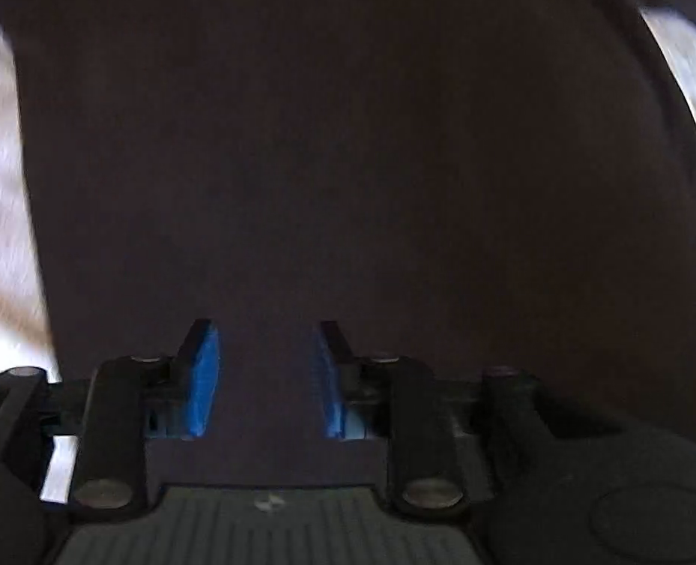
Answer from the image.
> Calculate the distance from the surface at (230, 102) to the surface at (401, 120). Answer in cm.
10.1 cm.
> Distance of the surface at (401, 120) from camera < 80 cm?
Yes.
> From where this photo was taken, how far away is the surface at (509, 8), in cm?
36.8 cm.
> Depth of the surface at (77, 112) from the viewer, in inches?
10.5 in.
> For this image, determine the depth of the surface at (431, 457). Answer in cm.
7.6 cm.
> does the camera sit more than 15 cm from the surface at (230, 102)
Yes.
